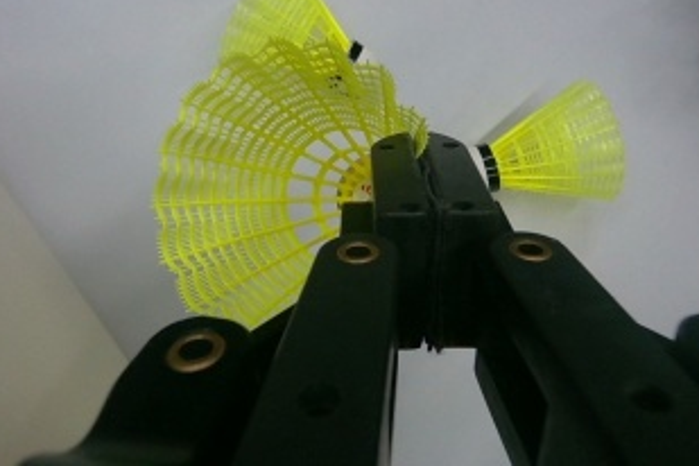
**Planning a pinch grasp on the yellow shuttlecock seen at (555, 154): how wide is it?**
54 millimetres.

